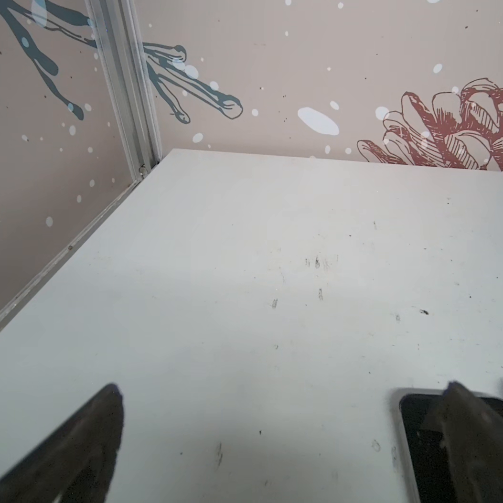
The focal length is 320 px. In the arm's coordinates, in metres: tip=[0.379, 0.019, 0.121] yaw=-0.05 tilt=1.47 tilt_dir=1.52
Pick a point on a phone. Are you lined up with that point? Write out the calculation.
Phone: pixel (430, 482)
Spot straight below the gripper: below the image
Error right in the image ≈ 0.081 m
Error up in the image ≈ 0.020 m
Image right, in the arm's axes = (cos(yaw), sin(yaw)) = (cos(-0.05), sin(-0.05)) = (0.999, -0.050)
Image up, in the arm's axes = (-sin(yaw), cos(yaw)) = (0.050, 0.999)
Move = error right × image right + error up × image up = 0.081 × (0.999, -0.050) + 0.020 × (0.050, 0.999) = (0.082, 0.016) m
New position = tip + move = (0.379, 0.019) + (0.082, 0.016) = (0.461, 0.035) m
Distance to move = √(0.082² + 0.016²) = 0.084 m
Lined up (within 0.02 m)? 0.084 ≥ 0.02, so no
